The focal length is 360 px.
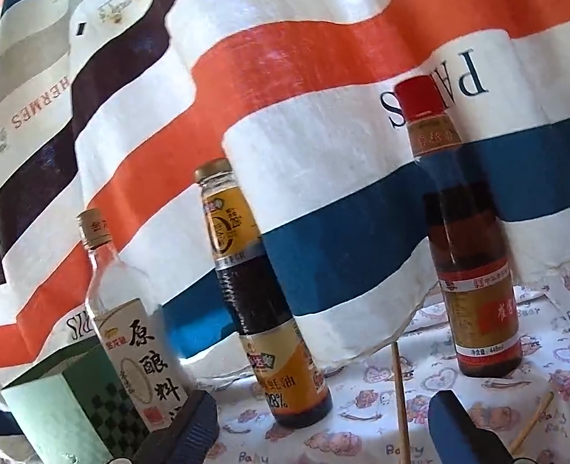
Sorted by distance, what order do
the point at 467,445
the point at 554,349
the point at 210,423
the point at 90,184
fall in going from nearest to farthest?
the point at 467,445 < the point at 210,423 < the point at 554,349 < the point at 90,184

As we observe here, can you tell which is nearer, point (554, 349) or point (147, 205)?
point (554, 349)

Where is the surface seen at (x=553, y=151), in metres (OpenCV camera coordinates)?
(0.186, -0.069, 0.197)

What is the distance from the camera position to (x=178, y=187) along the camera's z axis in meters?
0.322

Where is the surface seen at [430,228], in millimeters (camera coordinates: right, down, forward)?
(117, -6, 272)

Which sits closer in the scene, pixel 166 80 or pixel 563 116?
pixel 563 116

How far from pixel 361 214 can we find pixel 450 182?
3.14 inches

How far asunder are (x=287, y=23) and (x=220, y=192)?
0.145m

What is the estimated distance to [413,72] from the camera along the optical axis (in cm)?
26.9

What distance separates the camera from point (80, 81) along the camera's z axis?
0.316 m

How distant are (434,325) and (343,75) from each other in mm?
258

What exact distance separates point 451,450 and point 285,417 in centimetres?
24.2

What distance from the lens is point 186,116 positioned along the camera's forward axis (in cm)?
31.2

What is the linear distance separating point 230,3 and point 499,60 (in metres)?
0.193

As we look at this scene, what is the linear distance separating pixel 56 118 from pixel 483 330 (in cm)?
51.1

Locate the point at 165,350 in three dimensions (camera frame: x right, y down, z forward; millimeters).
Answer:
(-111, 103, 300)

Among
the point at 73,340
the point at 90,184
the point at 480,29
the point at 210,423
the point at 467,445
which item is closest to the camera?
the point at 467,445

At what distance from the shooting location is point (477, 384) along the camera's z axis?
24.1 cm

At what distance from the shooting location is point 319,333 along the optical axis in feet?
0.806

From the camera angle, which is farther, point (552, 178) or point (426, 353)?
point (426, 353)

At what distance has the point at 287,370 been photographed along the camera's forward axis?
28.1 centimetres

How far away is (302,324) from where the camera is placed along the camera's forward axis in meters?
0.254

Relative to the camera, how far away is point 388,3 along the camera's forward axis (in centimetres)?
25.4
